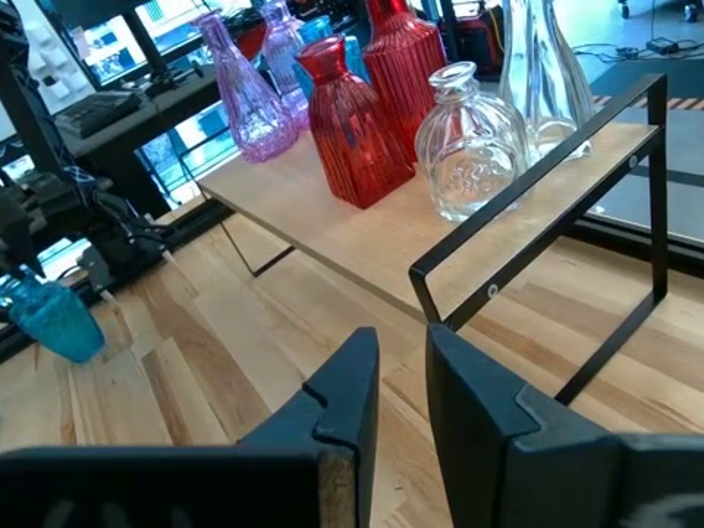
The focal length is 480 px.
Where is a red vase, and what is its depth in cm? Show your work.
Location: (364, 159)
Edge pixels: (306, 47), (381, 196)
Apparent span = sqrt((381 - 306)^2 + (196 - 47)^2) = 167 px
True span ≈ 11.3 cm
Distance from the camera = focal length * true span / apparent span = 480 * 11.3 / 167 = 32.5 cm
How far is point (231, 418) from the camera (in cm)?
44.0
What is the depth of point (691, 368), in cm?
32.2
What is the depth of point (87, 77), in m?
2.712
